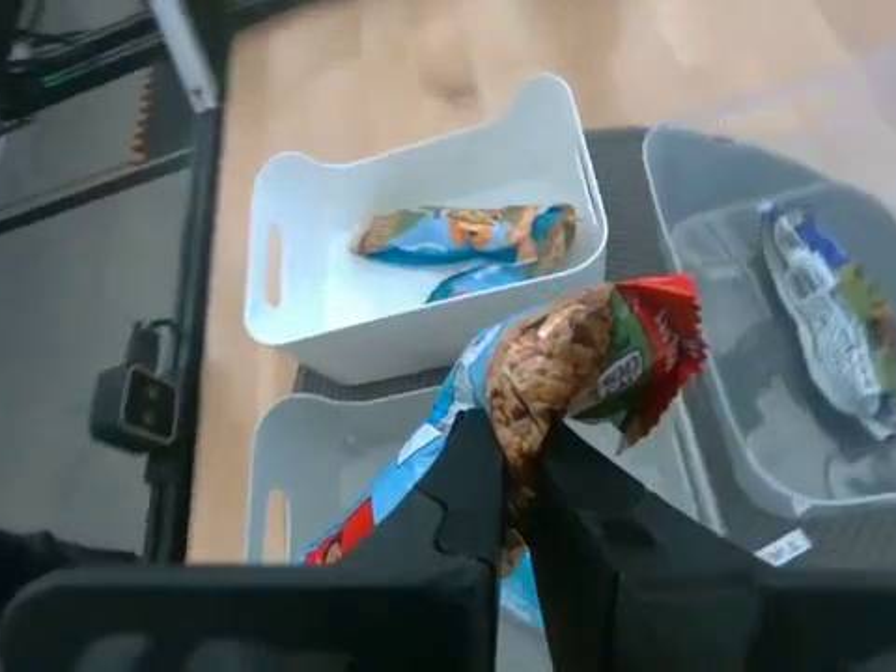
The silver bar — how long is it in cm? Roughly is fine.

about 12 cm

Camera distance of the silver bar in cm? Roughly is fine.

about 29 cm

